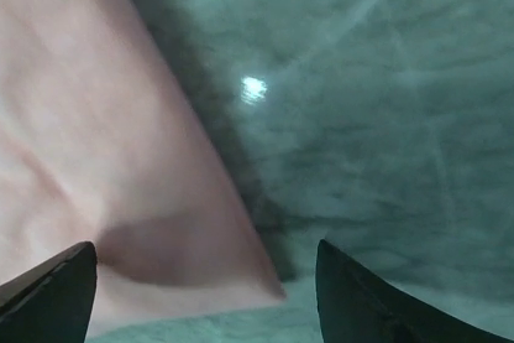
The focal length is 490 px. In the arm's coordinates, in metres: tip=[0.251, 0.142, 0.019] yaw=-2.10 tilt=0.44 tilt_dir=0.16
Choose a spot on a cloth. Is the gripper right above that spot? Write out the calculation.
Cloth: at (6, 121)
Spot straight below the gripper: (205, 251)
Error right in the picture ≈ -0.060 m
Error up in the picture ≈ 0.038 m
Picture right, in the arm's axes = (cos(yaw), sin(yaw)) = (cos(-2.10), sin(-2.10)) = (-0.505, -0.863)
Picture up, in the arm's axes = (-sin(yaw), cos(yaw)) = (0.863, -0.505)
Move = error right * picture right + error up * picture up = -0.060 * (-0.505, -0.863) + 0.038 * (0.863, -0.505) = (0.063, 0.033) m
New position = tip + move = (0.251, 0.142) + (0.063, 0.033) = (0.314, 0.175) m
Distance to move = sqrt(0.063^2 + 0.033^2) = 0.071 m
Lined up (within 0.02 m)? 0.071 >= 0.02, so no
